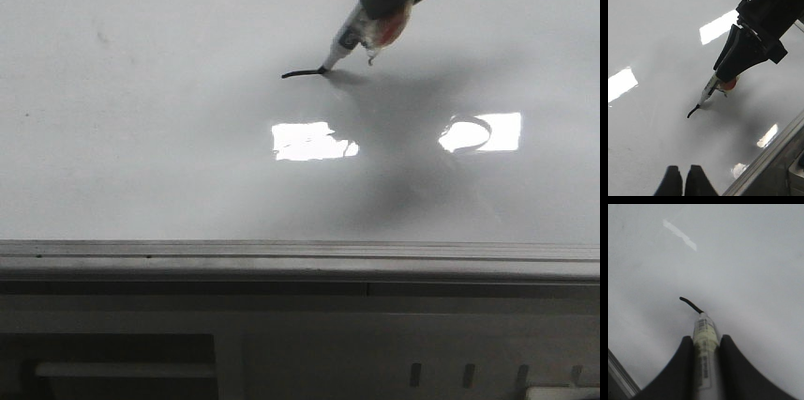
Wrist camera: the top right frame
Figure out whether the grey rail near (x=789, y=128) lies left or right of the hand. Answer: right
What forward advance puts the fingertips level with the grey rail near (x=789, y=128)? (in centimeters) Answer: 33.8
